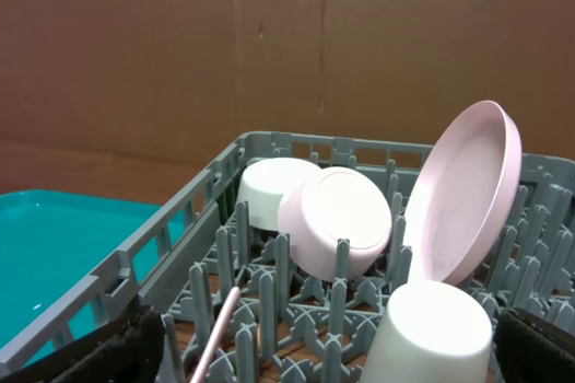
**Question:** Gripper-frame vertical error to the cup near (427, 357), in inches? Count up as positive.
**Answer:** -2.9

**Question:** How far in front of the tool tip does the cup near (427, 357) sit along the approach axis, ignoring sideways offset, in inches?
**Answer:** 2.2

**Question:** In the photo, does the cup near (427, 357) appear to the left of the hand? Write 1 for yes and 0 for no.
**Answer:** 0

